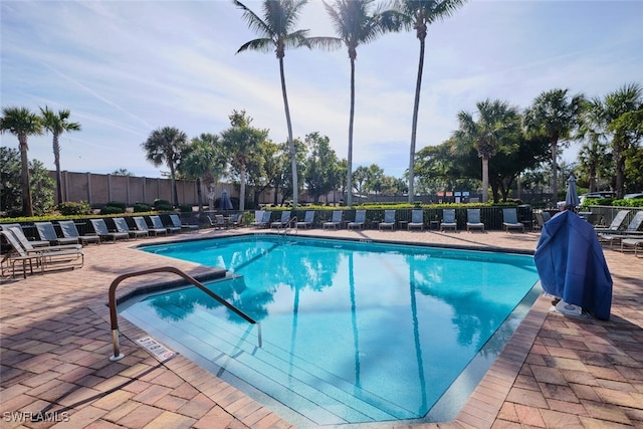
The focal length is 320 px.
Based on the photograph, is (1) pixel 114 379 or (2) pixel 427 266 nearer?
(1) pixel 114 379

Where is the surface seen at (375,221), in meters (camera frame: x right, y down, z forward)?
(2.62, 0.34, 15.45)

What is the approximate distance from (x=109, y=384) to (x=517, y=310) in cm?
490

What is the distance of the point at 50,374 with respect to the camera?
2650 millimetres

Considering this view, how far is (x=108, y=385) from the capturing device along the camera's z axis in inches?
97.3

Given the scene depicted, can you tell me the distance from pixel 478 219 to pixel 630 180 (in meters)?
24.8

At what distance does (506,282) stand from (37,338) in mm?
7519

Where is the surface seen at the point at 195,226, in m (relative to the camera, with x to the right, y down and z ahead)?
(-6.44, 0.62, 16.16)

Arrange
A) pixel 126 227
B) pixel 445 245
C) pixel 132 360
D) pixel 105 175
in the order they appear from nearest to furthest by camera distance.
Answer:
pixel 132 360, pixel 445 245, pixel 126 227, pixel 105 175

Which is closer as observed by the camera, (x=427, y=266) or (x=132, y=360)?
(x=132, y=360)

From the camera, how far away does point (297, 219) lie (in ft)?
55.2

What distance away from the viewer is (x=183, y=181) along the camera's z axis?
27984mm

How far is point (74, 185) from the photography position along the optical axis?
70.6 ft

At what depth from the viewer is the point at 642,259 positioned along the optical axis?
6.89 m

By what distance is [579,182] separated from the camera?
137 feet

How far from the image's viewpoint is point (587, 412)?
2057 mm

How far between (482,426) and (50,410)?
2862mm

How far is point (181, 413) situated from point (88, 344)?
1837mm

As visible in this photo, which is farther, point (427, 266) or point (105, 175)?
point (105, 175)

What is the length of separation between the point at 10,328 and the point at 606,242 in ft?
44.8

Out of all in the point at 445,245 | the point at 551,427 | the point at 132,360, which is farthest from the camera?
the point at 445,245

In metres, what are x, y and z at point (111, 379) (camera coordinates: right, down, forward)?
(-1.70, 1.33, 2.55)

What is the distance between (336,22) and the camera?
17.5 meters
